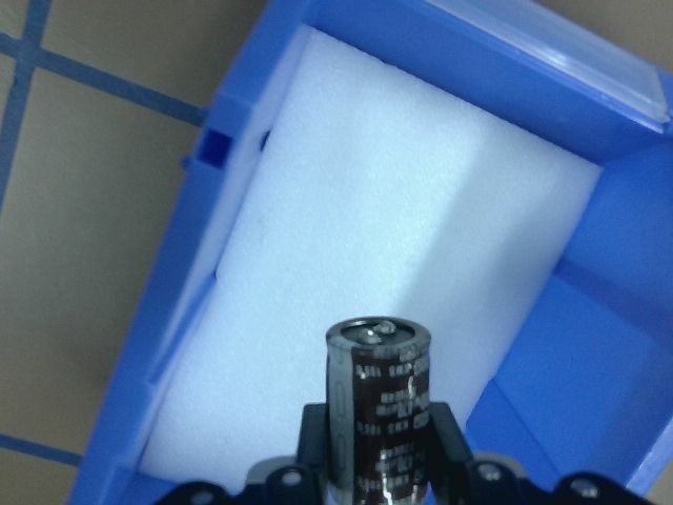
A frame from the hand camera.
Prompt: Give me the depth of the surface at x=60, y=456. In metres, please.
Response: 0.331 m

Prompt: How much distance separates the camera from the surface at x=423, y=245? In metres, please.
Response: 0.304 m

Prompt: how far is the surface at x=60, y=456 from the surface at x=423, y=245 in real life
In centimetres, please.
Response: 28.4 cm

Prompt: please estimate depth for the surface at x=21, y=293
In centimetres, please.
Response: 29.9 cm

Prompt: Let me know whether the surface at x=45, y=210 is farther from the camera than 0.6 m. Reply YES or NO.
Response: NO

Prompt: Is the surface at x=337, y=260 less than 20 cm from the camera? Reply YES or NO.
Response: NO

